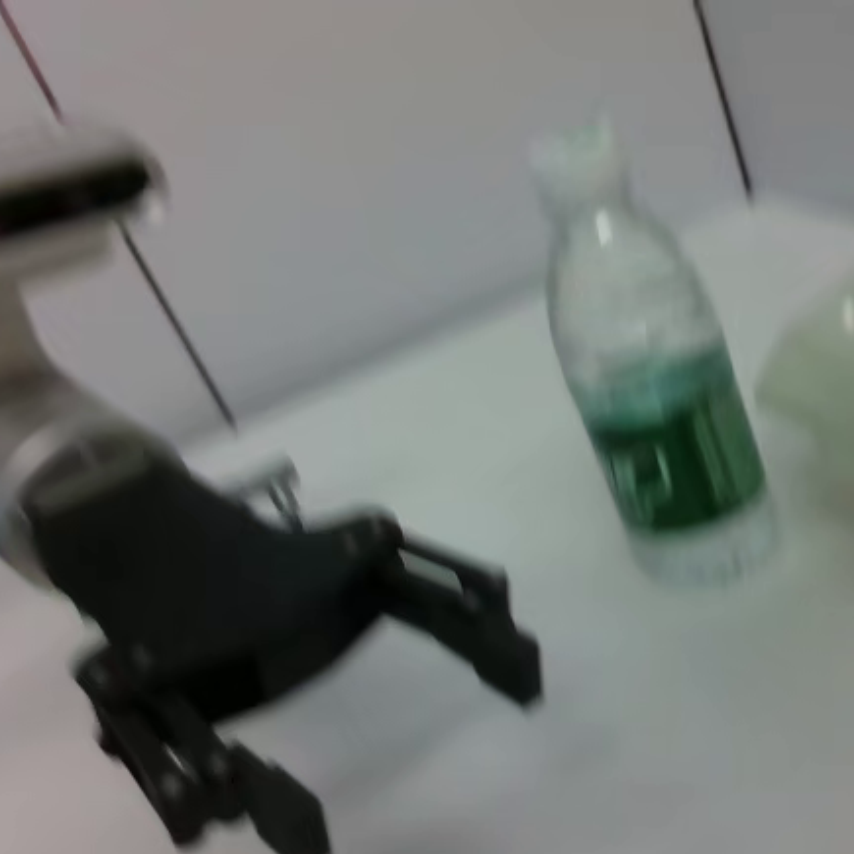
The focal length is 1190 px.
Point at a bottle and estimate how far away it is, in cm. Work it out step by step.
Pixel: (637, 332)
Opposite edges: (570, 133), (720, 582)
Span in pixels = √((720 − 570)² + (582 − 133)²) = 473 px
Real span ≈ 17.2 cm
Distance = focal length × real span ÷ span in pixels = 1190 × 17.2 ÷ 473 = 43.3 cm
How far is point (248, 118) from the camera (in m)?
0.744
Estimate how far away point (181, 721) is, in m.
0.276
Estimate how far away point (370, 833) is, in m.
0.387
